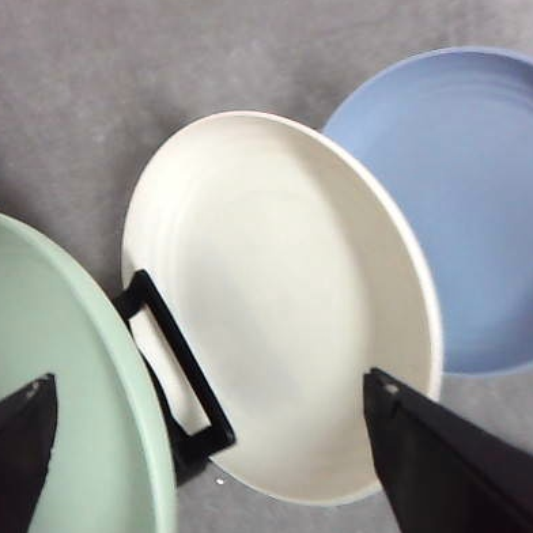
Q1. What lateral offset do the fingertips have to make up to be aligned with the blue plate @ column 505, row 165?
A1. For the blue plate: 175 millimetres to the right.

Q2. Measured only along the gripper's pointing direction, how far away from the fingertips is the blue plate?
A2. Looks like 265 millimetres.

